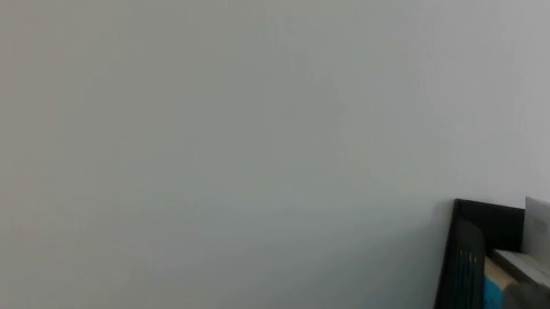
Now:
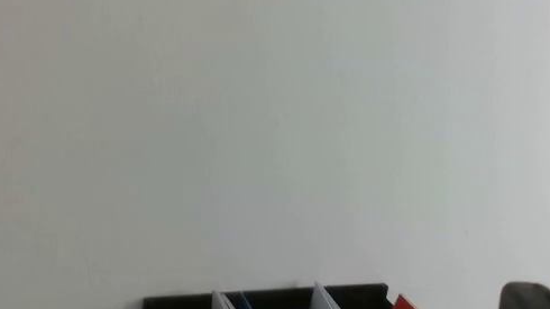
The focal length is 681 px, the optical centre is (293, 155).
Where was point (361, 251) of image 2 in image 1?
out of view
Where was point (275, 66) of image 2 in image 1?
out of view
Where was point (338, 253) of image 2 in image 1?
out of view
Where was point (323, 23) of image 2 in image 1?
out of view
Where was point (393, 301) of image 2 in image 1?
out of view
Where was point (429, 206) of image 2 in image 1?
out of view
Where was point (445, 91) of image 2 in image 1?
out of view
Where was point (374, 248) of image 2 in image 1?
out of view
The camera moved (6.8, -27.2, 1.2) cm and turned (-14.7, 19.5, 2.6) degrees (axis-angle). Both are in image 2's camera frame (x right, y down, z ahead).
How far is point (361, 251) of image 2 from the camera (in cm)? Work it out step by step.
Match in image 1: out of view, so can't triangulate
Estimated depth: about 63.8 cm
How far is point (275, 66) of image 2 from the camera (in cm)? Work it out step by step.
Match in image 1: out of view, so can't triangulate
Estimated depth: about 54.0 cm
